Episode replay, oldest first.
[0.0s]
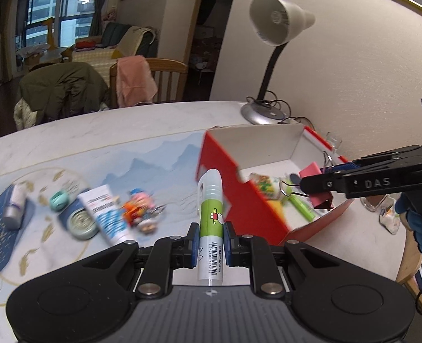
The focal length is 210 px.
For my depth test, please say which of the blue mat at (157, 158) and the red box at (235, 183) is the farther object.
the blue mat
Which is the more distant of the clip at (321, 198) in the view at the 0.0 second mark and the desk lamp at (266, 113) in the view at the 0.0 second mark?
the desk lamp
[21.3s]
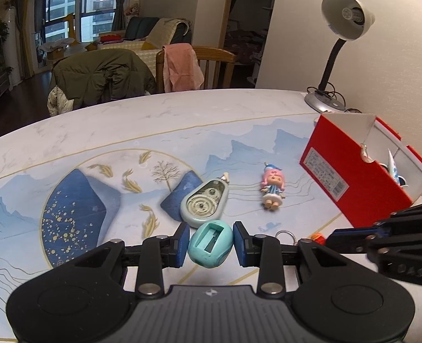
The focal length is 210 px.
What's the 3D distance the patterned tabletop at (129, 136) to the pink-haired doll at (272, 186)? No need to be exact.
approximately 27 cm
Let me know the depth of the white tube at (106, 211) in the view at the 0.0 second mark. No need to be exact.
approximately 26 cm
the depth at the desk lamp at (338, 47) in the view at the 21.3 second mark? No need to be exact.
approximately 50 cm
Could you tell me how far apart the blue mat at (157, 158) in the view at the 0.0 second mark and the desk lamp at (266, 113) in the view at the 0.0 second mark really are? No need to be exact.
approximately 41 cm
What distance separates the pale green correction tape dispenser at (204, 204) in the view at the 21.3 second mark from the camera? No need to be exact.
approximately 26 cm
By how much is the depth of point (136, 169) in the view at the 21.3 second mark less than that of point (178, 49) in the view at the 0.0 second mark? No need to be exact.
156 cm
